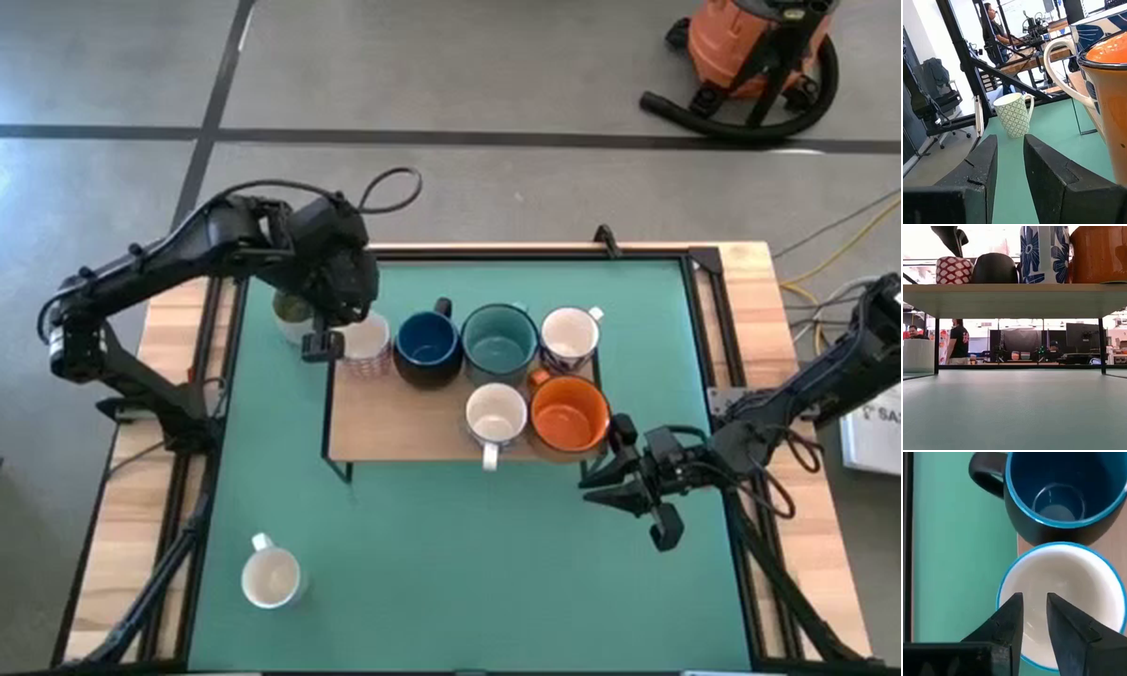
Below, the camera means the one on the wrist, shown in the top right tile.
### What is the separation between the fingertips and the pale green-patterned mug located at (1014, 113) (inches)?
16.4 inches.

